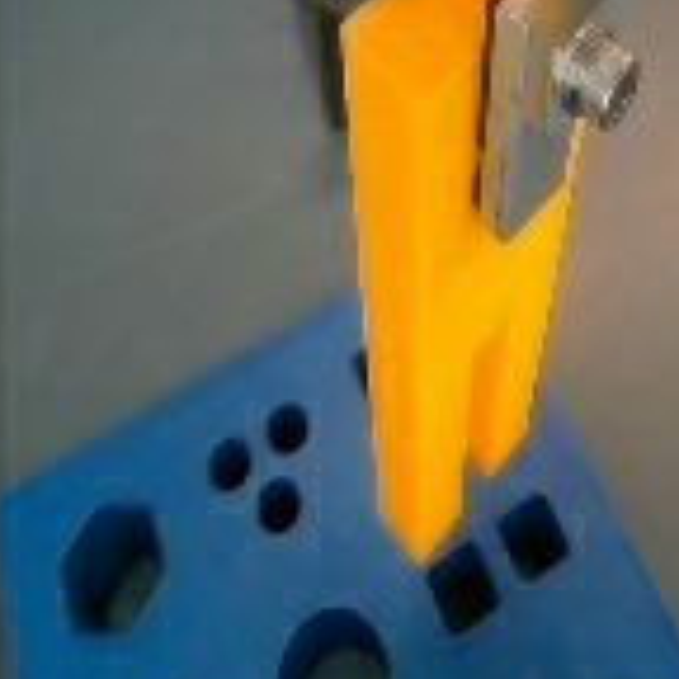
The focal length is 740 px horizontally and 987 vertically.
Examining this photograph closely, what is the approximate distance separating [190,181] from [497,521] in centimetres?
25.1

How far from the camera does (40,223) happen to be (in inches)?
17.76

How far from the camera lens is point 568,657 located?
0.274m

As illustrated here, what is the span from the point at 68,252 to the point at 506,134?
1.219 feet

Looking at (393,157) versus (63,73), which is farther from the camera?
(63,73)

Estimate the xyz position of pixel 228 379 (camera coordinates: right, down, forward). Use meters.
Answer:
(-0.048, 0.013, 0.337)

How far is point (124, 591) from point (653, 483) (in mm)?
250

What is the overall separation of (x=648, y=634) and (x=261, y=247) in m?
0.255

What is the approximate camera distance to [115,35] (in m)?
0.509

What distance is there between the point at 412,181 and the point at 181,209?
0.339m

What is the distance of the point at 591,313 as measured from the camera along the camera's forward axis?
0.384 m

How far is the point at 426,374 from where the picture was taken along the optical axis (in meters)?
0.164

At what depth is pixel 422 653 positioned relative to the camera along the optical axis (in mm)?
281

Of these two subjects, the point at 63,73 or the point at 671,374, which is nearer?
the point at 671,374

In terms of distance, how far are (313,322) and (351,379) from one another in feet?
0.094

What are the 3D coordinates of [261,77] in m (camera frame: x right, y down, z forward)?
(-0.049, -0.127, 0.479)

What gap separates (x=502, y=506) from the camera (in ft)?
0.981

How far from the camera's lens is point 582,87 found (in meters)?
0.104

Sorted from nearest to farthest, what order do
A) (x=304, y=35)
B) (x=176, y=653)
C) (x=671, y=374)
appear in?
1. (x=176, y=653)
2. (x=671, y=374)
3. (x=304, y=35)

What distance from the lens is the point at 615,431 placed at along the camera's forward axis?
35.7cm

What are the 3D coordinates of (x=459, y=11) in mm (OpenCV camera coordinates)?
(20, -41, 119)

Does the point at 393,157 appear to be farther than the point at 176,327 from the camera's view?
No

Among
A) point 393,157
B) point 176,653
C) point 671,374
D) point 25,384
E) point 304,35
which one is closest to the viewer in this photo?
point 393,157
